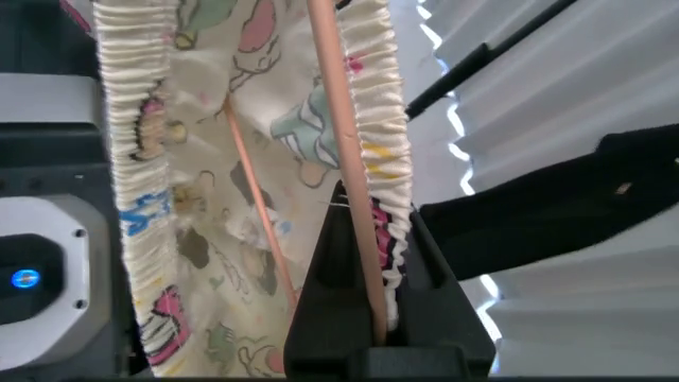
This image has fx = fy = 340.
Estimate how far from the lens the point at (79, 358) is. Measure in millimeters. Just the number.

281

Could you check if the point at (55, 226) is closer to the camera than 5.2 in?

no

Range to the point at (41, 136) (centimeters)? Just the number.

30.6

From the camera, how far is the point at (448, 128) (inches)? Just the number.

62.9

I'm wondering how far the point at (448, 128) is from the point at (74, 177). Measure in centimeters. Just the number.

151.7

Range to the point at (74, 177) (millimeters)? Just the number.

320

